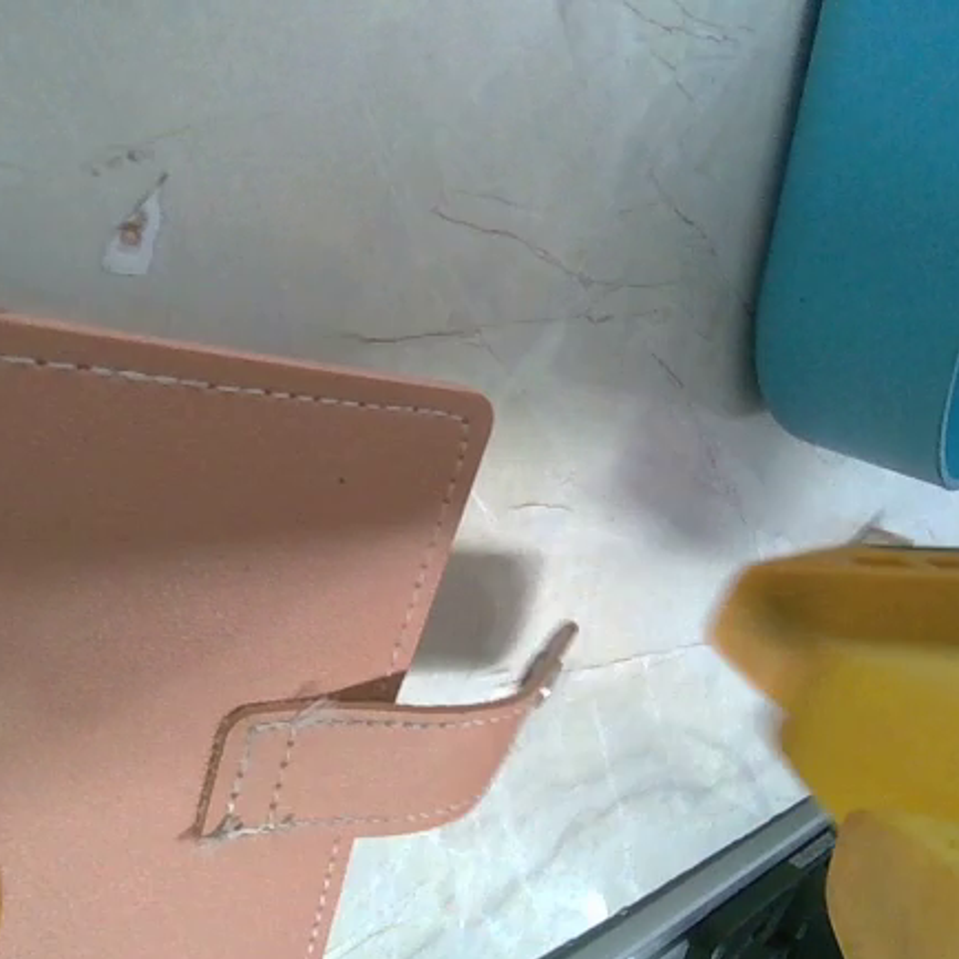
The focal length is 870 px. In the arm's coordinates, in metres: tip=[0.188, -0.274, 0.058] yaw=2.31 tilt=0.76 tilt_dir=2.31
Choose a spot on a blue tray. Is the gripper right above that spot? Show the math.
Blue tray: pixel (913, 354)
Spot straight below the gripper: (281, 762)
Error right in the picture ≈ 0.121 m
Error up in the picture ≈ 0.035 m
Picture right, in the arm's axes = (cos(yaw), sin(yaw)) = (cos(2.31), sin(2.31)) = (-0.674, 0.739)
Picture up, in the arm's axes = (-sin(yaw), cos(yaw)) = (-0.739, -0.674)
Move = error right · picture right + error up · picture up = 0.121 · (-0.674, 0.739) + 0.035 · (-0.739, -0.674) = (-0.107, 0.066) m
New position = tip + move = (0.188, -0.274) + (-0.107, 0.066) = (0.081, -0.208) m
Length of the move = √((-0.107)² + 0.066²) = 0.126 m
Lined up (within 0.02 m)? 0.126 ≥ 0.02, so no
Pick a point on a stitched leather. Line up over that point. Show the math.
Stitched leather: pixel (36, 542)
Spot straight below the gripper: (281, 762)
Error right in the picture ≈ -0.022 m
Error up in the picture ≈ 0.036 m
Picture right, in the arm's axes = (cos(yaw), sin(yaw)) = (cos(2.31), sin(2.31)) = (-0.674, 0.739)
Picture up, in the arm's axes = (-sin(yaw), cos(yaw)) = (-0.739, -0.674)
Move = error right · picture right + error up · picture up = -0.022 · (-0.674, 0.739) + 0.036 · (-0.739, -0.674) = (-0.012, -0.041) m
New position = tip + move = (0.188, -0.274) + (-0.012, -0.041) = (0.176, -0.315) m
Length of the move = √((-0.012)² + (-0.041)²) = 0.043 m
Lined up to begin with (within 0.02 m)? 0.043 ≥ 0.02, so no
